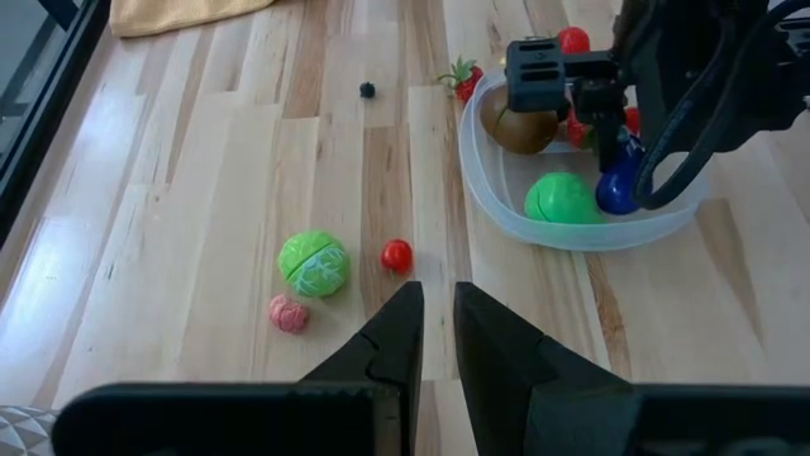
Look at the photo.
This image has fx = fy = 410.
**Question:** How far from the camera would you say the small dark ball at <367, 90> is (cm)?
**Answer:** ~39.6 cm

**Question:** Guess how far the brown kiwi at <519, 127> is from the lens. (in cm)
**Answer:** ~31.6 cm

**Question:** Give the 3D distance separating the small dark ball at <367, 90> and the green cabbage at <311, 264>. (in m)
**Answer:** ~0.193 m

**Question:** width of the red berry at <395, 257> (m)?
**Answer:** ~0.025 m

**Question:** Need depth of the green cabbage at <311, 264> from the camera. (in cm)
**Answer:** ~29.1 cm

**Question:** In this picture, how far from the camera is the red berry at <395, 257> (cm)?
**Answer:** ~31.1 cm

